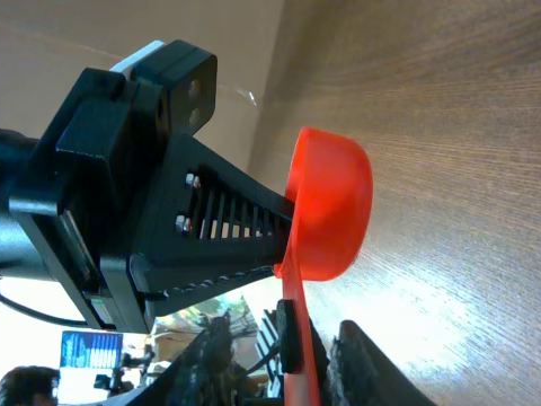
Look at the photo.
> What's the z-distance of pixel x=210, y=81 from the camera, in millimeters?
The depth is 201 millimeters.
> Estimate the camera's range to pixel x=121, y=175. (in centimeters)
12.5 centimeters from the camera.
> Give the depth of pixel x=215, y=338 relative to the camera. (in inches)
It's about 3.1 inches away.
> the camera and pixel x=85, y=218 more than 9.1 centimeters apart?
yes
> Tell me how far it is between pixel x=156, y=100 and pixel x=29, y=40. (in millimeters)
The distance is about 743 millimeters.
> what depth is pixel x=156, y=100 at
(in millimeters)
I'd estimate 134 millimeters.
